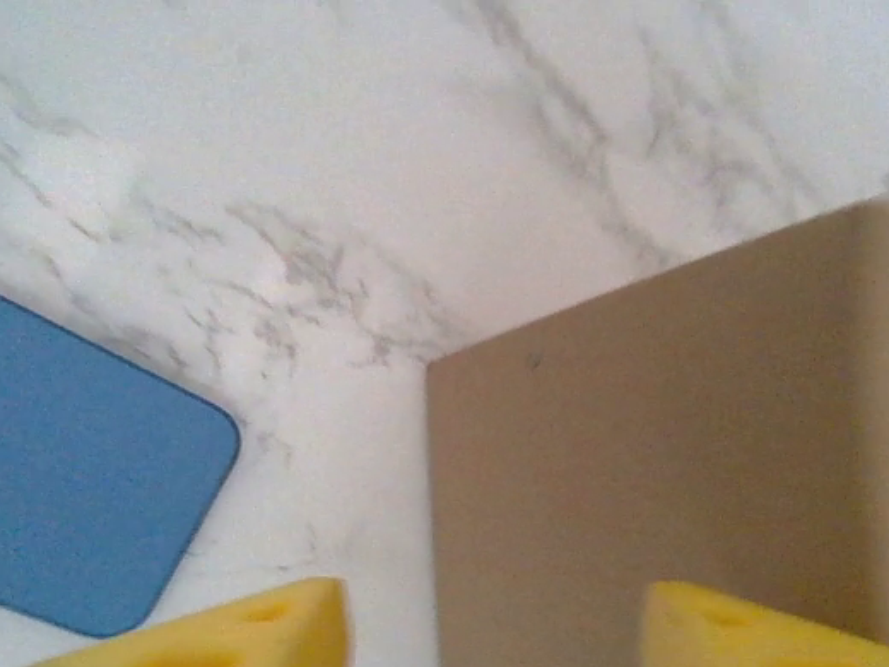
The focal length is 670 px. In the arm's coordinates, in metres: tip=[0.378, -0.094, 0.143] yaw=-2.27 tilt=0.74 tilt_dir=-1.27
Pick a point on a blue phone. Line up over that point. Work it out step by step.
Blue phone: at (88, 466)
Where the gripper would land: (317, 533)
Offset right in the picture ≈ -0.064 m
Offset up in the picture ≈ 0.020 m
Picture right, in the arm's axes = (cos(yaw), sin(yaw)) = (cos(-2.27), sin(-2.27)) = (-0.644, -0.765)
Picture up, in the arm's axes = (-sin(yaw), cos(yaw)) = (0.765, -0.644)
Move = offset right × picture right + offset up × picture up = -0.064 × (-0.644, -0.765) + 0.020 × (0.765, -0.644) = (0.057, 0.036) m
Goal = tip + move = (0.378, -0.094) + (0.057, 0.036) = (0.435, -0.058) m
Distance to move = √(0.057² + 0.036²) = 0.067 m
Lined up before moving (within 0.02 m)? 0.067 ≥ 0.02, so no
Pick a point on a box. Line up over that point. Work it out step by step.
Box: at (790, 423)
Where the gripper would land: (317, 533)
Offset right in the picture ≈ 0.035 m
Offset up in the picture ≈ 0.027 m
Picture right, in the arm's axes = (cos(yaw), sin(yaw)) = (cos(-2.27), sin(-2.27)) = (-0.644, -0.765)
Picture up, in the arm's axes = (-sin(yaw), cos(yaw)) = (0.765, -0.644)
Move = offset right × picture right + offset up × picture up = 0.035 × (-0.644, -0.765) + 0.027 × (0.765, -0.644) = (-0.002, -0.044) m
Goal = tip + move = (0.378, -0.094) + (-0.002, -0.044) = (0.376, -0.138) m
Distance to move = √((-0.002)² + (-0.044)²) = 0.044 m
Lined up before moving (within 0.02 m)? 0.044 ≥ 0.02, so no
